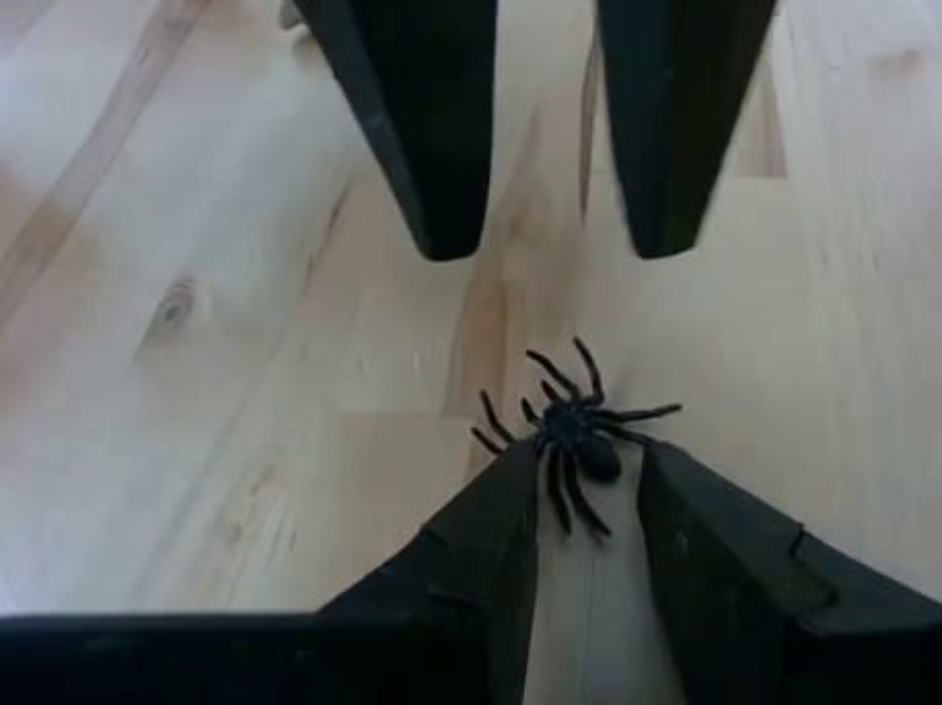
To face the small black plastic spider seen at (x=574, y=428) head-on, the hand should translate 3 mm to the left and 6 mm up.
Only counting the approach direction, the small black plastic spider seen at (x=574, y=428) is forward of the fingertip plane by 6 mm.
